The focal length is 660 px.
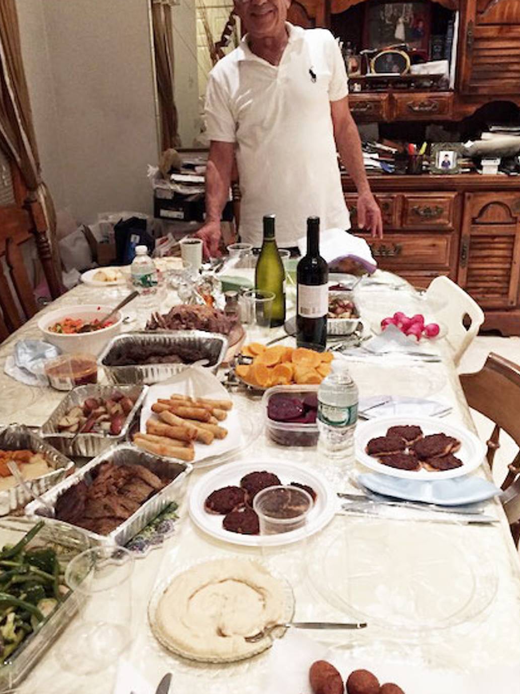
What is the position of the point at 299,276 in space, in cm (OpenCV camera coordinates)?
(9, -16, 152)

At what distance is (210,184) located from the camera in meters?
2.67

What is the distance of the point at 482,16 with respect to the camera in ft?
10.8

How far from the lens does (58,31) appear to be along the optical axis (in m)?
3.77

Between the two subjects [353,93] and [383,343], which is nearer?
[383,343]

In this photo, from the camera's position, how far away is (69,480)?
1.01m

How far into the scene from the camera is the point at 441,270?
12.0 feet

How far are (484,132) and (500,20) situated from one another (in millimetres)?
606

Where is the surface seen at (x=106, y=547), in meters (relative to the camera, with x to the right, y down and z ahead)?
(-0.20, 0.26, 0.86)

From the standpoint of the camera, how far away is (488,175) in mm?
3450

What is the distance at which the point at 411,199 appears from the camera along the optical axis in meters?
3.53

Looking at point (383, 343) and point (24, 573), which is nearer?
point (24, 573)

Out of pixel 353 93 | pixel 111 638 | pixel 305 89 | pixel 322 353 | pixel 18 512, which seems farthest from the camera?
pixel 353 93

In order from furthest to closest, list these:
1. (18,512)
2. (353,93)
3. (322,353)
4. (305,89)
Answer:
(353,93)
(305,89)
(322,353)
(18,512)

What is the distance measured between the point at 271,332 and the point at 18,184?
2181 millimetres

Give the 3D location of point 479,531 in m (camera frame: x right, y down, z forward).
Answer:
(0.32, 0.27, 0.97)

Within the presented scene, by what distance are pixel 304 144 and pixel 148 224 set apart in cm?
136

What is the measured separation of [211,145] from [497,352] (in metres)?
1.88

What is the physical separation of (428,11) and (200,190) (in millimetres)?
1565

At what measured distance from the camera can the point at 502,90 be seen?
3402 millimetres

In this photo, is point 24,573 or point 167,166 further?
point 167,166

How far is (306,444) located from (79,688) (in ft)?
1.91

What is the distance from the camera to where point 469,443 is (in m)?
1.18
